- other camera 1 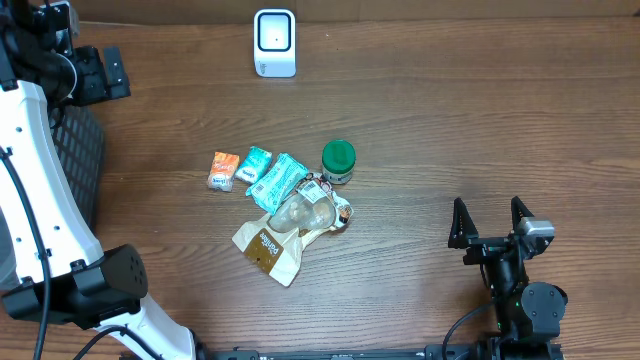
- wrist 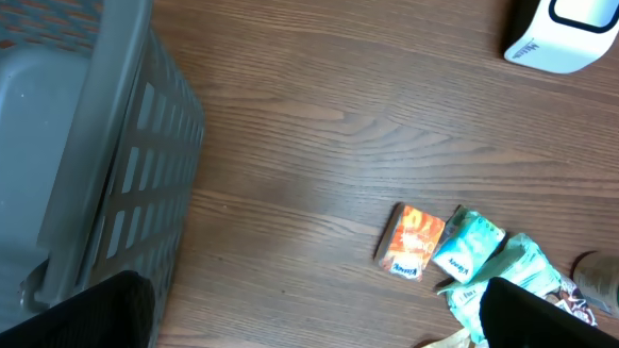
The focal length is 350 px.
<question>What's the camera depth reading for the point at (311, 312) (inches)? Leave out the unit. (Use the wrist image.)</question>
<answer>15.9</answer>
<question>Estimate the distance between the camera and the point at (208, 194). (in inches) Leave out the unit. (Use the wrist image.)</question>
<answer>15.8</answer>
